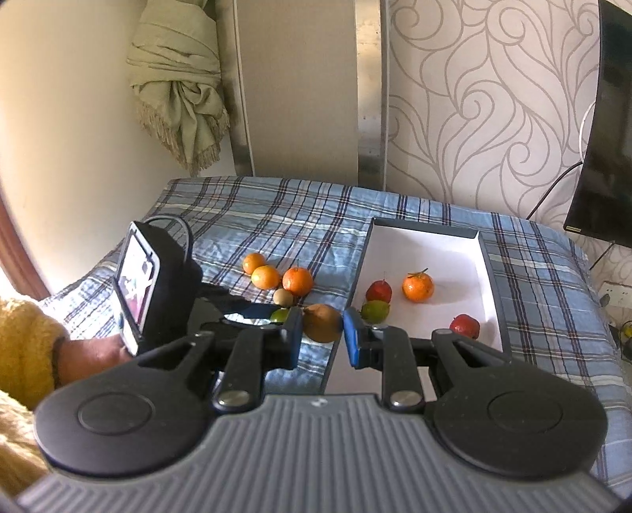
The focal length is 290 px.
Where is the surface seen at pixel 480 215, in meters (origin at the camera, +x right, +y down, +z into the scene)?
(0.304, -0.052, 0.497)

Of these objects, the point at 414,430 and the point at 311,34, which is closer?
the point at 414,430

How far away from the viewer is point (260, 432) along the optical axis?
4.6 cm

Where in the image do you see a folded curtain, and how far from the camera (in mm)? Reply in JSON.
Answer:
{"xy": [178, 87], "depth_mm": 551}

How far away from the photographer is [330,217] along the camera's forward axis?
0.522m

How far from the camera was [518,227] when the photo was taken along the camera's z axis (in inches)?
17.99

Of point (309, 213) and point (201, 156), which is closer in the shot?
point (309, 213)

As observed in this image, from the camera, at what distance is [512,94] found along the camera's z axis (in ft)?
1.512

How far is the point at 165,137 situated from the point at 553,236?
84.2cm

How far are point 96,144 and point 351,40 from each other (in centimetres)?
59.0

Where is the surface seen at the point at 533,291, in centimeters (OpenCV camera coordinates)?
(31.1, 7.1, 34.2)

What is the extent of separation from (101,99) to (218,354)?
0.690 metres

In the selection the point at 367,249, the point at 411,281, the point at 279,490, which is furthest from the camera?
the point at 367,249

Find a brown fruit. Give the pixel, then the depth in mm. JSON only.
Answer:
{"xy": [322, 324], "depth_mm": 133}

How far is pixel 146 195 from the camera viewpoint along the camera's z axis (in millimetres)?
633

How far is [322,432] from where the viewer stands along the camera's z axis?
4.7 centimetres

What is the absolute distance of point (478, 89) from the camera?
489 mm

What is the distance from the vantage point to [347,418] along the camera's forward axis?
0.051m

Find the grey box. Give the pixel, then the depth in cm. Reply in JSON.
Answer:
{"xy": [490, 276], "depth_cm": 33.2}

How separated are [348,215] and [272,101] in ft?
1.110
